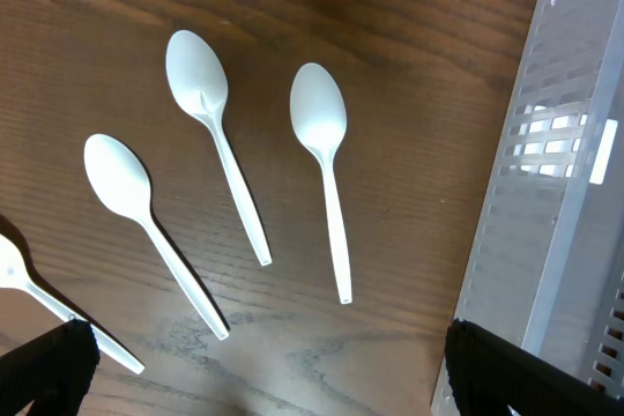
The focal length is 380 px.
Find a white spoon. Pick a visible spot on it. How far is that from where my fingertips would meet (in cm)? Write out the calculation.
Where the fingertips would meet: pixel (262, 341), depth ≈ 9.5 cm
White spoon: pixel (316, 98), depth ≈ 25.2 cm
Ahead = object depth - fingertip depth = 25.2 - 9.5 = 15.7 cm
Right of the fingertips ≈ 3.5 cm
Down from the fingertips ≈ -10.8 cm
Straight-line distance = sqrt(ahead^2 + right^2 + down^2) = sqrt(15.7^2 + 3.5^2 + (-10.8)^2) = 19.4 cm
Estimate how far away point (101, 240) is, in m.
0.265
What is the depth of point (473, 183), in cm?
26.6
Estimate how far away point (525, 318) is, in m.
0.196
